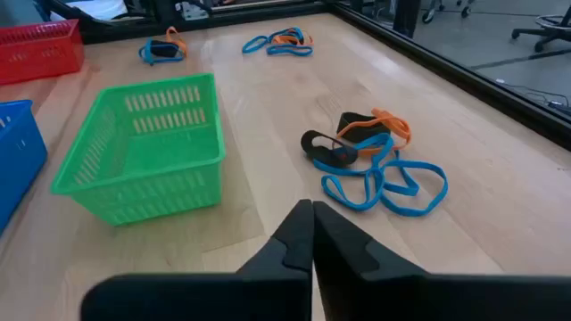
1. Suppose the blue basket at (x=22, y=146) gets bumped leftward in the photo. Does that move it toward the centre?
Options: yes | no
no
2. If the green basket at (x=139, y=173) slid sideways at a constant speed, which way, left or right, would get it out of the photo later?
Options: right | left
right
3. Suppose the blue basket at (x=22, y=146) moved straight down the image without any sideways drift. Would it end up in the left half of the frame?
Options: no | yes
yes
